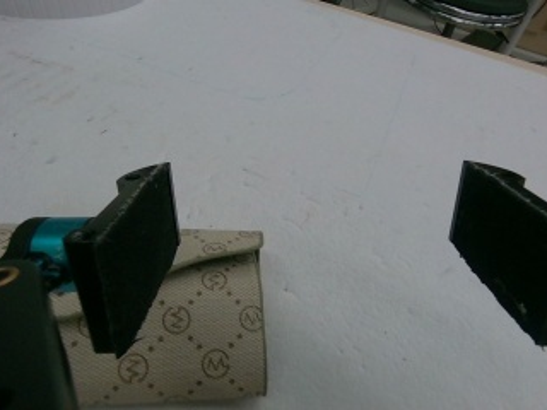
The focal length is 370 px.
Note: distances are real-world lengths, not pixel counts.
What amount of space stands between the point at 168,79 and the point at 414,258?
7.76 inches

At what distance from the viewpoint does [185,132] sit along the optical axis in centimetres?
22.0

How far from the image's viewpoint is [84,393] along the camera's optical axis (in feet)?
0.36

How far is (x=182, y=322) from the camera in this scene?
0.383ft

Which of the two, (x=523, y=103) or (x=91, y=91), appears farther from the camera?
(x=523, y=103)

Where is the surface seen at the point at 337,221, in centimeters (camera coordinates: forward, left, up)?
(18.5, -3.2, -0.8)

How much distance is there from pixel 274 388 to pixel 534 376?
10.2 centimetres

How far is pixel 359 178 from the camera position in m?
0.21

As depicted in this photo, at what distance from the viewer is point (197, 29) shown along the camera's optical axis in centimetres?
31.6

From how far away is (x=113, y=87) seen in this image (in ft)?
0.80

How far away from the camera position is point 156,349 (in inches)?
4.43

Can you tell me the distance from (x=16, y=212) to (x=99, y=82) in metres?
0.11

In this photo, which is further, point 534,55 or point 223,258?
point 534,55

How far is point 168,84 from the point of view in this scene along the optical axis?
253mm

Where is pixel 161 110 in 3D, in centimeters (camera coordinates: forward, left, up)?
(23.2, 6.9, 5.9)

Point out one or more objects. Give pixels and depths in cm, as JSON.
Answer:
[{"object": "tan patterned pouch", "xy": [195, 340], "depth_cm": 11.5}]

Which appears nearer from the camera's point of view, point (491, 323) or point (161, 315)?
point (161, 315)

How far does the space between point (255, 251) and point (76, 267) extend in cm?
8.6
